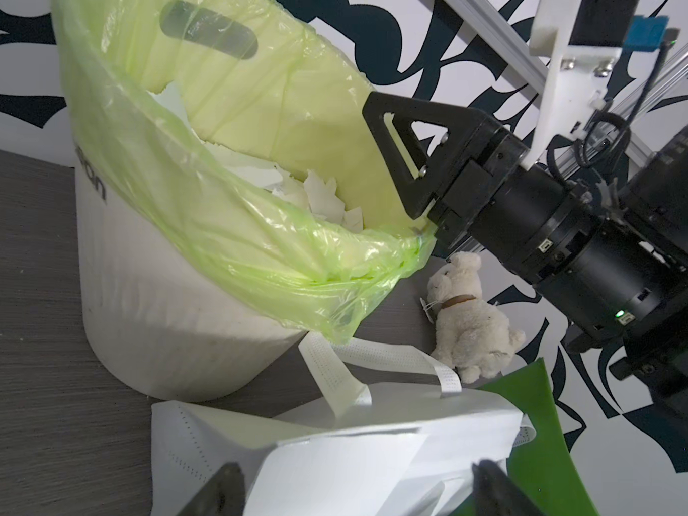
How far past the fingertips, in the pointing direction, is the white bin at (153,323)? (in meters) 0.14
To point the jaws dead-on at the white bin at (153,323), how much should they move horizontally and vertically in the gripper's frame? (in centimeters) left: 14 and down: 4
